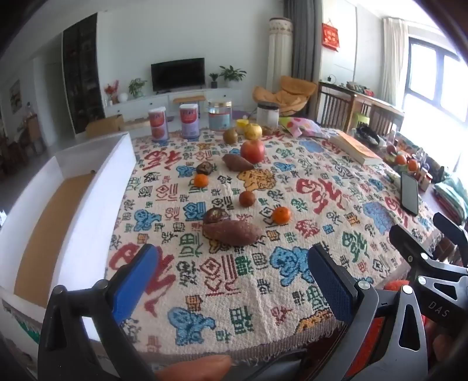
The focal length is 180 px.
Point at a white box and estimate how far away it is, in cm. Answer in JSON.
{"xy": [90, 189], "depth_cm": 23.2}
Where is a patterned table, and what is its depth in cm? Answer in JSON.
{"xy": [292, 296], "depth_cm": 21.3}
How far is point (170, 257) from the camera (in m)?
0.263
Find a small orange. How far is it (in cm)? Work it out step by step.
Position in the image: (281, 214)
Opposite edges: (281, 206), (281, 225)
Size in pixels = 225 - 206 = 19 px
Physical size ≈ 3.3 cm
Distance from the camera = focal length · physical size / size in pixels = 180 · 3.3 / 19 = 31.3 cm
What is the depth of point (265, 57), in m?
2.369
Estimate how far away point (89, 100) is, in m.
2.075
